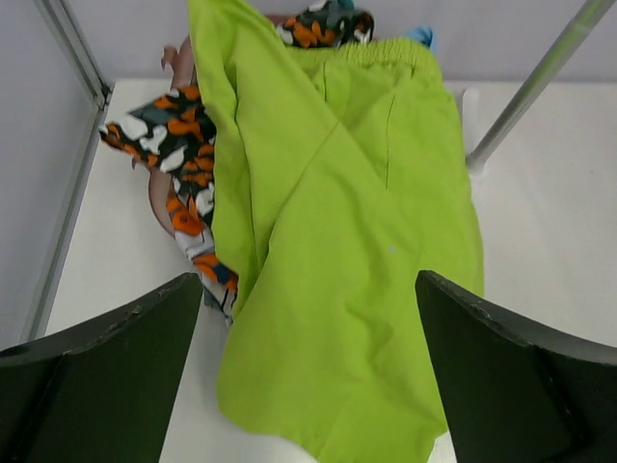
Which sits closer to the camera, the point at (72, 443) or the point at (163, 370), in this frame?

the point at (72, 443)

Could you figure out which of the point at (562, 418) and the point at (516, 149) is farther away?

the point at (516, 149)

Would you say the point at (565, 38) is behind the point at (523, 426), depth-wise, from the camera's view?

yes

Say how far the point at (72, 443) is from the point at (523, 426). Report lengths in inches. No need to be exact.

roughly 3 in

